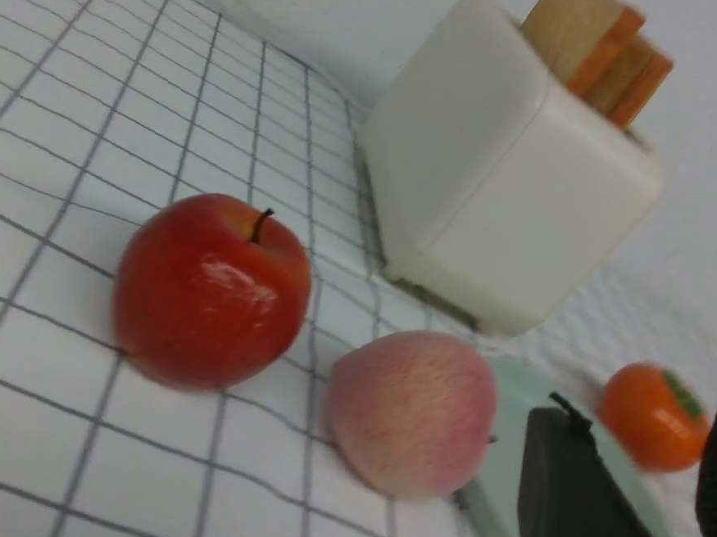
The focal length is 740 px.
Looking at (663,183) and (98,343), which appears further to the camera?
(663,183)

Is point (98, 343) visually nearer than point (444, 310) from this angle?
Yes

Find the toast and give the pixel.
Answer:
(577,26)

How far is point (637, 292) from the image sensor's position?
0.925 m

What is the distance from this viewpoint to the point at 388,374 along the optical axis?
320 millimetres

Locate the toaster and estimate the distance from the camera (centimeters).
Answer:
[506,166], 44.5 centimeters

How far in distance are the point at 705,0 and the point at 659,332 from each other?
0.368m

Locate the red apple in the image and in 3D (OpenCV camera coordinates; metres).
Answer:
(211, 291), at (-0.053, 0.008, 0.268)

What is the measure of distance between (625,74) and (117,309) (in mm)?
345

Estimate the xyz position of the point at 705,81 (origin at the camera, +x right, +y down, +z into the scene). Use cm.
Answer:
(36.8, -19.8, 79.0)

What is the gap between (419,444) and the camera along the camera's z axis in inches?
12.22

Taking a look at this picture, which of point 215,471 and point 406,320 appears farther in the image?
point 406,320

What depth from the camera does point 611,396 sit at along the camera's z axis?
549 millimetres

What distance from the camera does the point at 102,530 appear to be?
237mm

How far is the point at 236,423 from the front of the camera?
31.4cm

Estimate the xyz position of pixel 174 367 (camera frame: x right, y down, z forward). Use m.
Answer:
(-0.070, 0.038, 0.280)

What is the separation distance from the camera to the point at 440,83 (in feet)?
1.830

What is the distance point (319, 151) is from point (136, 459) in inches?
15.33

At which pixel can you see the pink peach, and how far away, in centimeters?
[410, 411], 31.1 centimeters

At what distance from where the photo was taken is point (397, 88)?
62.4 centimetres

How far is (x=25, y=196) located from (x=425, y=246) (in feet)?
0.781
